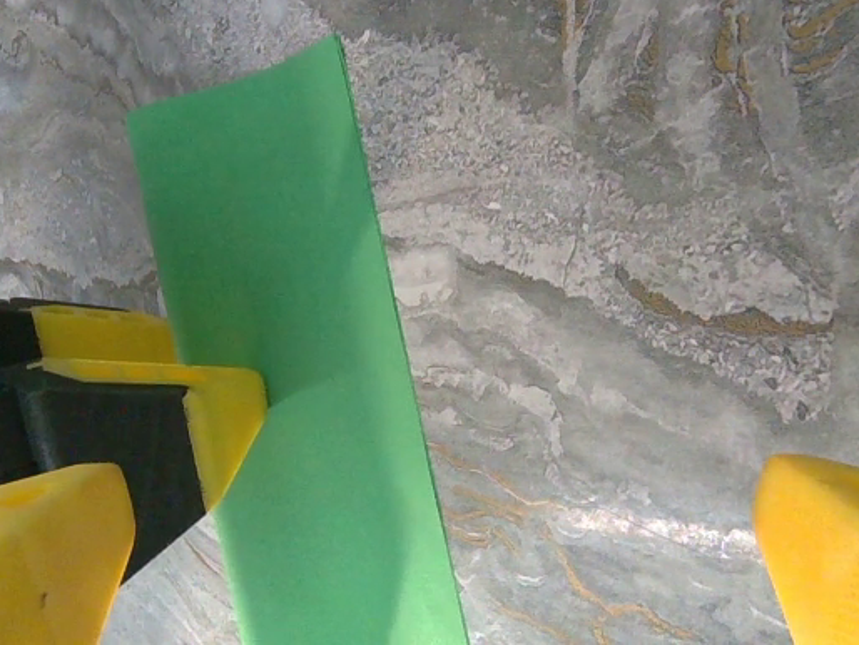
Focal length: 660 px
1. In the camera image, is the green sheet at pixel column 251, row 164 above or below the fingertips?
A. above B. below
A. above
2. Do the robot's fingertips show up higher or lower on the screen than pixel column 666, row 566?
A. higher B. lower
A. higher
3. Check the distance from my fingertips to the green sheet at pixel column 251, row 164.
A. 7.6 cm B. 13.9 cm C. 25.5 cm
B. 13.9 cm
